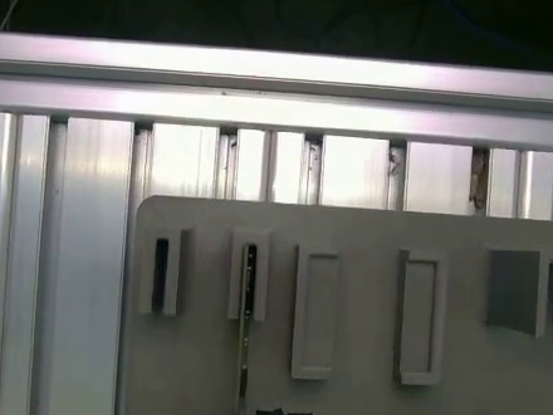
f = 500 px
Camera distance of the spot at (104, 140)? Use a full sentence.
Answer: The spot at (104, 140) sits 9 inches from the camera.
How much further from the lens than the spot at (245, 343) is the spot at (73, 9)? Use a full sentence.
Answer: The spot at (73, 9) sits deeper in the scene than the spot at (245, 343), by 33 inches.
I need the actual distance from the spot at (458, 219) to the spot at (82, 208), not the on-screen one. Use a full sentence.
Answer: The spot at (458, 219) and the spot at (82, 208) are 7 inches apart.
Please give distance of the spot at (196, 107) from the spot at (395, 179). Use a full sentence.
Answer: distance from the spot at (196, 107) to the spot at (395, 179) is roughly 4 inches
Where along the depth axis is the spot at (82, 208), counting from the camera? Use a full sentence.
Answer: Judging by eye, the spot at (82, 208) is 9 inches from the camera.
